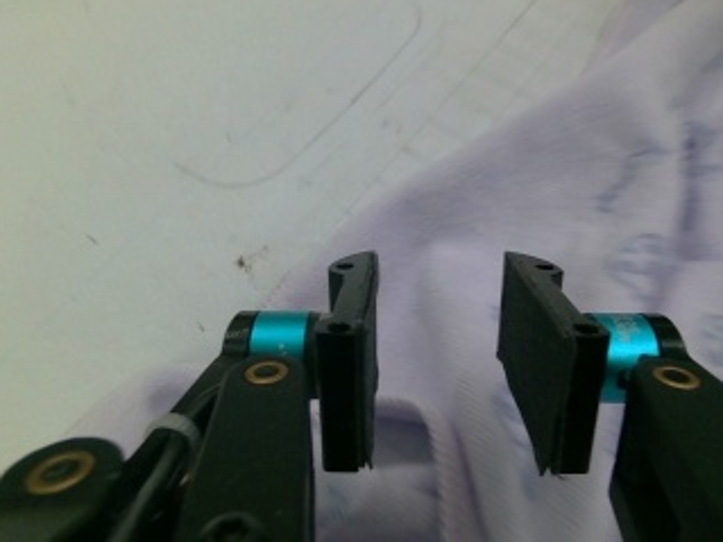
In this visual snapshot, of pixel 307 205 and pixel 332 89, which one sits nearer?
pixel 307 205

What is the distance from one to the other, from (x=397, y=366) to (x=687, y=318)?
100 millimetres

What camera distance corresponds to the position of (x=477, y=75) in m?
0.218

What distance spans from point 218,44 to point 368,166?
9.6 centimetres

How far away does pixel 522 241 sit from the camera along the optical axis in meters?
0.180

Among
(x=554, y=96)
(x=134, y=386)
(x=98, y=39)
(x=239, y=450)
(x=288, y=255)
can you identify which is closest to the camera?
(x=239, y=450)

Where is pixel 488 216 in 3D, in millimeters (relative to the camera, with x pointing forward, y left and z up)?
(187, -49, 21)

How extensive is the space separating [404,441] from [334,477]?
0.076ft

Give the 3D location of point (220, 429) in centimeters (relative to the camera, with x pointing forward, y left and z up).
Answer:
(6.0, 1.7, -1.9)

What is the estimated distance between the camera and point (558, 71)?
0.220 m

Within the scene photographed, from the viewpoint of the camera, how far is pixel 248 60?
0.730 ft

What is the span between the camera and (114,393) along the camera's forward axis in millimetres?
161

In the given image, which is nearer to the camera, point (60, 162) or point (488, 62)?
point (60, 162)

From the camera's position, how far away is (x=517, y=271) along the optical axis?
9.7 centimetres

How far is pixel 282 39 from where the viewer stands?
228 mm

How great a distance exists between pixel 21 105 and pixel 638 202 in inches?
9.94

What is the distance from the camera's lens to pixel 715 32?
0.216 m

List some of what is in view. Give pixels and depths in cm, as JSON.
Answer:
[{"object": "cloth", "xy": [703, 168], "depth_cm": 18.9}]
